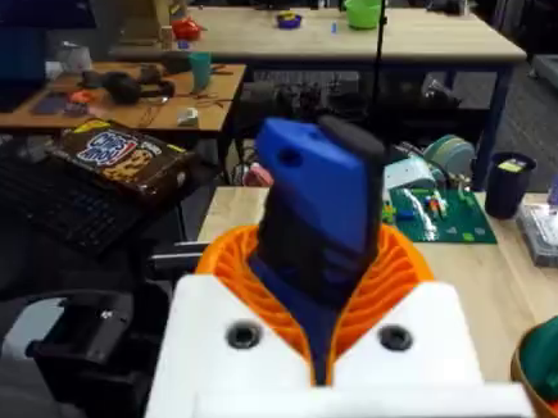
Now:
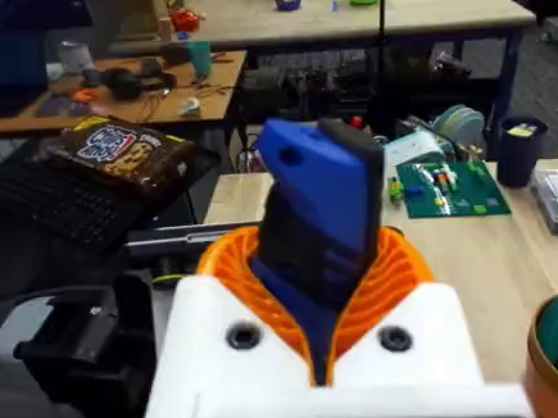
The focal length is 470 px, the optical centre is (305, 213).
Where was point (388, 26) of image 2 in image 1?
[384, 51]
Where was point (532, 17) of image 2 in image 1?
[523, 54]
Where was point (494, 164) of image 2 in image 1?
[483, 195]
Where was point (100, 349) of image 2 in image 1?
[110, 351]
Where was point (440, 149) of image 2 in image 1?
[432, 176]
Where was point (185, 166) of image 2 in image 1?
[184, 175]
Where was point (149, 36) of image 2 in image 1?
[149, 42]
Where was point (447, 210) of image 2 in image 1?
[436, 236]
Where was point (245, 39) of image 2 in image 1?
[244, 52]
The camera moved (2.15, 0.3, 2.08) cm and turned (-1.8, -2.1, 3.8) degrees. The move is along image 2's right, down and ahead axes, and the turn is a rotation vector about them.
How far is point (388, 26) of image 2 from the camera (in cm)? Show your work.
In image 1: (384, 51)
Lens distortion: small
Without the rotation = (384, 51) rotated by (1.8, 2.1, -3.8) degrees = (391, 28)
Shift in x = 391 - 388 = 3 px, too small to triangulate
Estimated depth ~ 208.4 cm
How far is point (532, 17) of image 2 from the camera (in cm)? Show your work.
In image 1: (523, 54)
Lens distortion: small
Without the rotation = (523, 54) rotated by (1.8, 2.1, -3.8) degrees = (535, 19)
Shift in x = 535 - 532 = 3 px, too small to triangulate
Estimated depth ~ 205.1 cm
